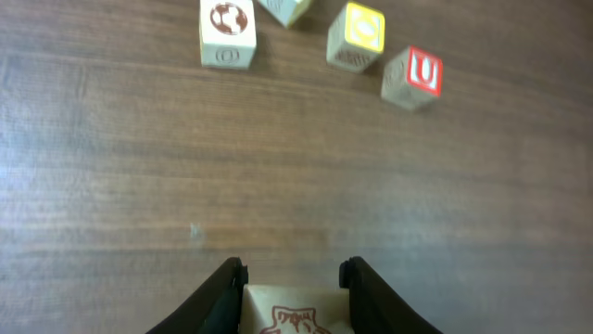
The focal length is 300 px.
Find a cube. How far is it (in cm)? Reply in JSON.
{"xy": [357, 29], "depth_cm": 19.9}
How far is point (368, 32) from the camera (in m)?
0.20
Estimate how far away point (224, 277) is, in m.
0.08
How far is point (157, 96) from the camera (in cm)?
18.1
